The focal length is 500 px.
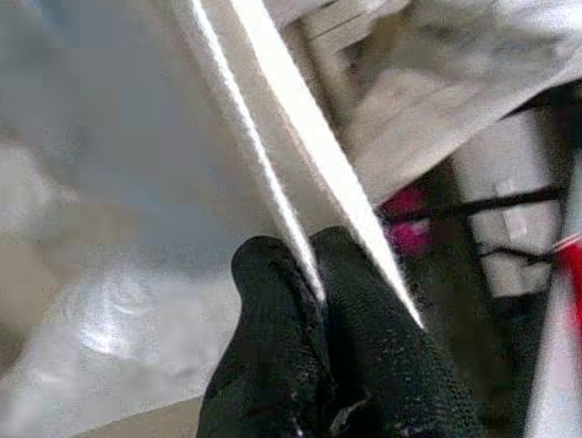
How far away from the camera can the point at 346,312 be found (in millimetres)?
70

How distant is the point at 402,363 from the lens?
2.42 inches

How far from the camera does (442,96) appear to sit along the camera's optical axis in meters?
0.812

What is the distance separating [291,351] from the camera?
6.2cm

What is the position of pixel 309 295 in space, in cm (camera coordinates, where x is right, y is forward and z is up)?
(0.3, 7.2, -1.1)

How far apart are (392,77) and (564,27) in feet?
0.864

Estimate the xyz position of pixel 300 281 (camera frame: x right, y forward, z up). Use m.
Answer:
(0.001, 0.073, -0.009)

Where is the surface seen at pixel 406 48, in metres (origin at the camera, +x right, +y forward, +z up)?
(0.200, 0.866, 0.297)

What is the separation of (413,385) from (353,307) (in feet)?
0.046

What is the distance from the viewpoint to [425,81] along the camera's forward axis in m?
0.832

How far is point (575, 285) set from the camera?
2.093 ft

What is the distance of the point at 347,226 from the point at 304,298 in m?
0.023

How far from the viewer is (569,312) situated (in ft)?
1.988

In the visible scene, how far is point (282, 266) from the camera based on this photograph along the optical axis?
7.6 cm

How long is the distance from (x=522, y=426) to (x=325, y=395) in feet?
1.397

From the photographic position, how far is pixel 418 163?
34.04 inches
